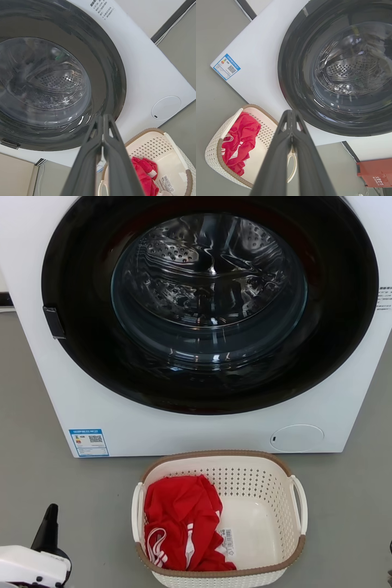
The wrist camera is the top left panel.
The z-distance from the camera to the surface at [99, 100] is 441 mm.
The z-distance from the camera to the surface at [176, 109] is 532 mm.
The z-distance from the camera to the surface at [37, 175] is 1263 mm.
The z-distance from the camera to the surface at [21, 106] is 490 mm.
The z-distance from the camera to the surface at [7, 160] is 1102 mm.
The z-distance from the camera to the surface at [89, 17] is 297 mm.
